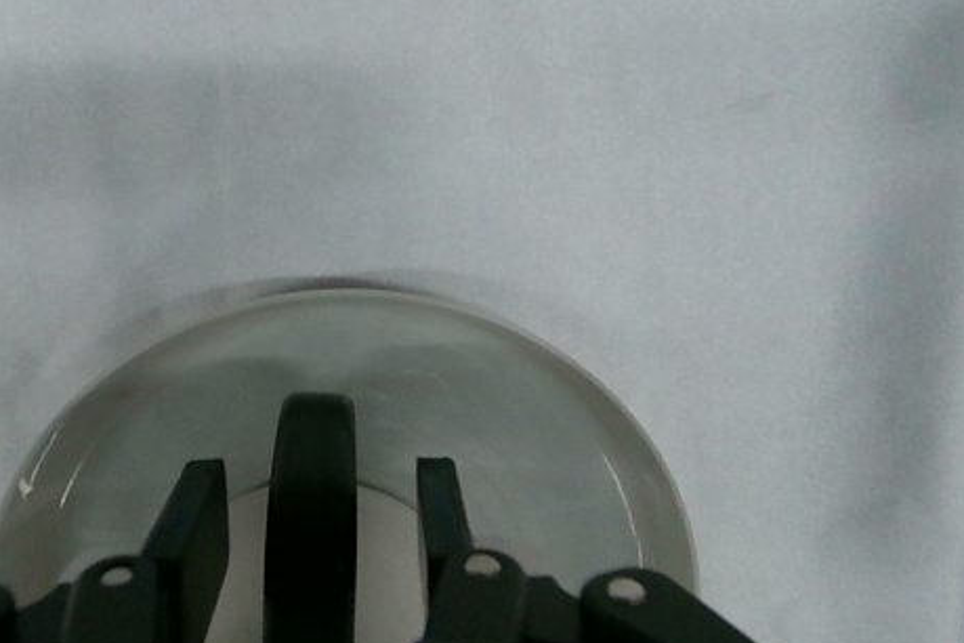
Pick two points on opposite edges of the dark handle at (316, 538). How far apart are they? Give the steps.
Physical size ≈ 1.8 cm
Opposite edges: (265, 537), (355, 540)
Size in pixels = √((355 − 265)² + (540 − 537)²) = 90 px
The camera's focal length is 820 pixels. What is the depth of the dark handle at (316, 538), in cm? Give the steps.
Distance = focal length × physical size / size in pixels = 820 × 1.8 / 90 = 16.4 cm
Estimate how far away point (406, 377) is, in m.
0.212
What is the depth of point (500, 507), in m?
0.220
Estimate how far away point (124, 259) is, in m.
0.212
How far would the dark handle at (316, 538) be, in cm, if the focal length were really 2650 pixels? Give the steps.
Distance = focal length × physical size / size in pixels = 2650 × 1.8 / 90 = 53.0 cm
